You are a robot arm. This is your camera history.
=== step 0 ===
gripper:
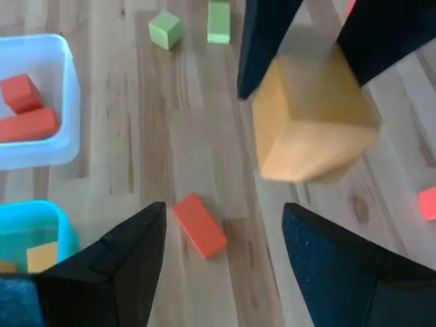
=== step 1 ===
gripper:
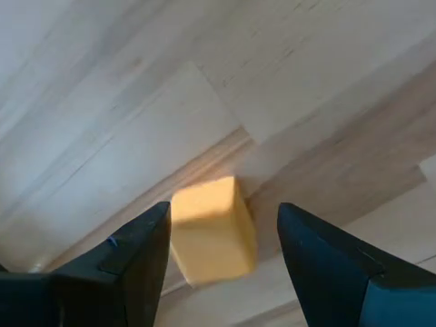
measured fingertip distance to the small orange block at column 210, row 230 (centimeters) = 1
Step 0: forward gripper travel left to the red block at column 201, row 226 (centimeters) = 15
